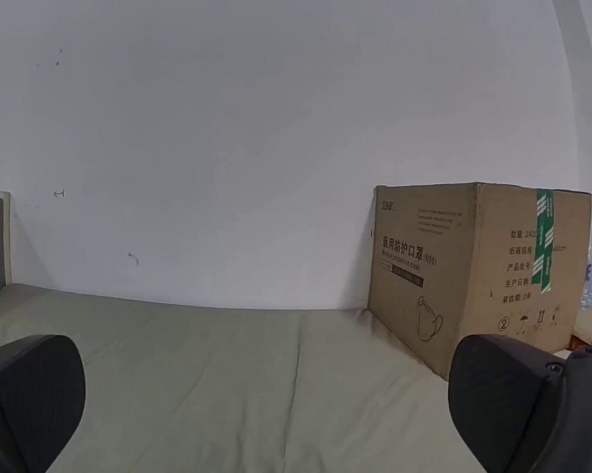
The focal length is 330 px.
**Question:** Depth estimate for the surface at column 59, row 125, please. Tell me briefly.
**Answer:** About 1.021 m from the camera.

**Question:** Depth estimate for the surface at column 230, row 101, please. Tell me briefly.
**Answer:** About 1.133 m from the camera.

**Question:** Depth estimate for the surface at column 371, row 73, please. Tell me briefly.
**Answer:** About 1.214 m from the camera.

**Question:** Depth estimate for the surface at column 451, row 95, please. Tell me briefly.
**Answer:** About 1.291 m from the camera.

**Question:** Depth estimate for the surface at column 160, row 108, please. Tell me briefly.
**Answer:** About 1.090 m from the camera.

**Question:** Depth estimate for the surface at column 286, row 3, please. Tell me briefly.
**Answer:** About 1.114 m from the camera.

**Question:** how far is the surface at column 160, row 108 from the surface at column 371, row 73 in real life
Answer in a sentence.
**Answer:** It's about 0.861 m.

